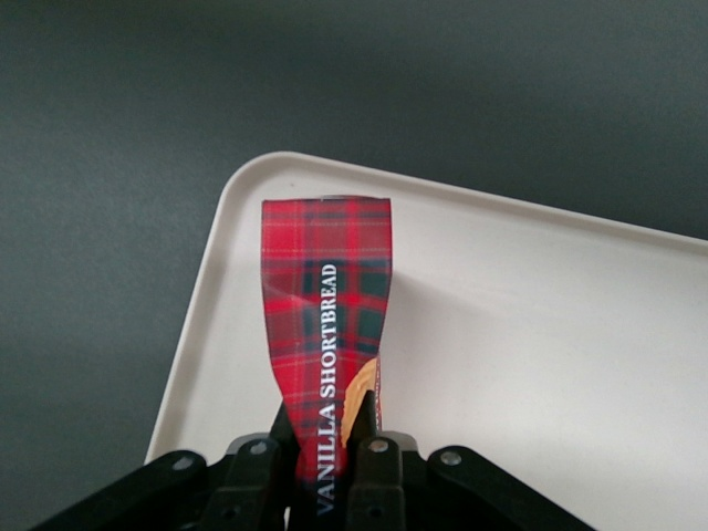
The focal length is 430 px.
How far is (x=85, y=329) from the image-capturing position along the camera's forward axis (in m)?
0.227

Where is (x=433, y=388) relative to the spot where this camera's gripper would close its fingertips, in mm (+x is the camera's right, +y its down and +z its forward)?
(51, 8, 58)

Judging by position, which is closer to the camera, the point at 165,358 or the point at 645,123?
the point at 165,358

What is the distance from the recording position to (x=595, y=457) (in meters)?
0.216

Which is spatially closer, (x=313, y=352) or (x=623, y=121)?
(x=313, y=352)

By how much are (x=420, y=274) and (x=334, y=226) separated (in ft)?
0.354

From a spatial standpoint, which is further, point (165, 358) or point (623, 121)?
point (623, 121)

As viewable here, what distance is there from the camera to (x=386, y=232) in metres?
0.133

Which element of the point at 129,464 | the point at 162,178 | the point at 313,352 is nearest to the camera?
the point at 313,352

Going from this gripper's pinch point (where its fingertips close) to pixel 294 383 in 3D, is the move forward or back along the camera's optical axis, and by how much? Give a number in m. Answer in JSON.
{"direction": "back", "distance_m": 0.039}

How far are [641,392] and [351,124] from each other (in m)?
0.213

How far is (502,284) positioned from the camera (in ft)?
0.757

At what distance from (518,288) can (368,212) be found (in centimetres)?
13.0

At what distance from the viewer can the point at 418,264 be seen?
232 millimetres

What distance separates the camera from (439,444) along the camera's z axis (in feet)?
0.712

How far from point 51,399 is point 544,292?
26.5 cm

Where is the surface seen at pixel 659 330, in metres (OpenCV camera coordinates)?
(0.162, 0.031, 0.228)

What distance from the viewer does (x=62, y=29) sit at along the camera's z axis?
256mm

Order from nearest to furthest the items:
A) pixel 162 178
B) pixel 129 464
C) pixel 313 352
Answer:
1. pixel 313 352
2. pixel 129 464
3. pixel 162 178

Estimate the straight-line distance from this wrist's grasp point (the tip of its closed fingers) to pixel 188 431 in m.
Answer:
0.095

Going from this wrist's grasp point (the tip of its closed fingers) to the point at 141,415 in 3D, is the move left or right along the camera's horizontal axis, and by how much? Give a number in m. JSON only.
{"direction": "left", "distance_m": 0.099}

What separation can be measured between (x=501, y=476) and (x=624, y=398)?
161 millimetres

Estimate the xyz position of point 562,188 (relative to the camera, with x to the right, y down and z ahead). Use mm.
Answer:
(116, -47, 241)

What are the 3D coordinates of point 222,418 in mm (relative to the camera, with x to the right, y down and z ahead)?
(-68, 75, 218)

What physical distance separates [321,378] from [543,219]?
0.556 ft

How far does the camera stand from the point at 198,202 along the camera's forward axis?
23.9 centimetres

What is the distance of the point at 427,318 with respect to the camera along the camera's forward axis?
228 millimetres
